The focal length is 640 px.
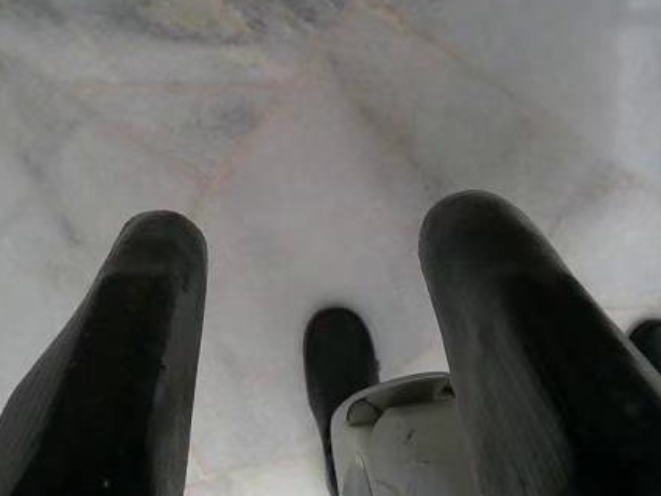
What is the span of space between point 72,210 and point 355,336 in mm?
317

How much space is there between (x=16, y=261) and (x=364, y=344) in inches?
14.47

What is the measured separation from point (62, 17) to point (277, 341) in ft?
1.339

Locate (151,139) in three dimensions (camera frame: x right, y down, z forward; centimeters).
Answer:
(-18.6, -11.3, 63.6)

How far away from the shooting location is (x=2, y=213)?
0.631 meters

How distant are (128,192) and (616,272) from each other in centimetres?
50.2

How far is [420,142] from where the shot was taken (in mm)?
649

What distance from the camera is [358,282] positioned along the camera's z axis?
25.38 inches

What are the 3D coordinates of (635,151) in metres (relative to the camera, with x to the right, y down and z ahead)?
(0.308, -0.099, 0.662)

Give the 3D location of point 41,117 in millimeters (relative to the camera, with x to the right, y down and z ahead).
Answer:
(-304, -137, 632)

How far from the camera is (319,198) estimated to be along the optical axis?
643 mm

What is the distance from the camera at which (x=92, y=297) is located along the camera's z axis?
7.5 cm

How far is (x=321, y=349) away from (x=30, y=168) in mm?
354

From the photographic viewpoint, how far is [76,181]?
633 mm

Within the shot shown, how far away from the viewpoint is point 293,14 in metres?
0.641

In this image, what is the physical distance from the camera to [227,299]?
63.9 centimetres

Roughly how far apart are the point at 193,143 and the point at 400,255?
0.788 ft

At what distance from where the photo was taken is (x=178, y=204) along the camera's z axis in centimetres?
63.6
